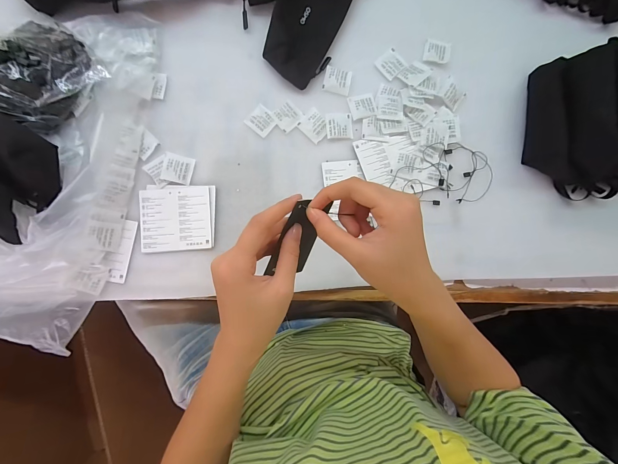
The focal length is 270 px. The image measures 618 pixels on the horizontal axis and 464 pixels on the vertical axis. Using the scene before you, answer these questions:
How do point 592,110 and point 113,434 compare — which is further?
point 113,434

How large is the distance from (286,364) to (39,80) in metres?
0.485

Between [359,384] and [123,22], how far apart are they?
1.930 feet

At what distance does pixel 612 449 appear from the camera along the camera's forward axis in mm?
591

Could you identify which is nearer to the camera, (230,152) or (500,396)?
(500,396)

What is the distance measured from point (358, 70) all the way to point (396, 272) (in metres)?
0.358

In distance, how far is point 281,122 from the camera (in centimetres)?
41.1

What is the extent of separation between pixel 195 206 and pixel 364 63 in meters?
0.342

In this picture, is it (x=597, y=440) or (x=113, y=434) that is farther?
(x=597, y=440)

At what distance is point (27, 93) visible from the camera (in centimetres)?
34.6

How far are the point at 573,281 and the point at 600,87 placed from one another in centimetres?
28.2

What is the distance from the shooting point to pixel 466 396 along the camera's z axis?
293 mm

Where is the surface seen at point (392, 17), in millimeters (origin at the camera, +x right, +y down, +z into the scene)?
(135, -347, 439)

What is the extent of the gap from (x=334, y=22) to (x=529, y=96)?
331 mm

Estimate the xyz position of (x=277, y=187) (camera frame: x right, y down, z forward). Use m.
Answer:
(-0.047, -0.067, 0.405)

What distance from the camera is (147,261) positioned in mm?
389

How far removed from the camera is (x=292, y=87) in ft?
1.361

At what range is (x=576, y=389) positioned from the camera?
0.649 metres

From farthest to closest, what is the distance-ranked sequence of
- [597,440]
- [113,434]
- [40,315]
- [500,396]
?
1. [597,440]
2. [113,434]
3. [40,315]
4. [500,396]

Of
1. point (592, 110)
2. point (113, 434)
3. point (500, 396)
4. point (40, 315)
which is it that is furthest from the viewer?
point (113, 434)

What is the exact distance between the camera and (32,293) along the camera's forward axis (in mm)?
337

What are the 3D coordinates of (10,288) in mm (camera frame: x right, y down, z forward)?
(-366, 69, 331)

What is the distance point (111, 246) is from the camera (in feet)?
1.251
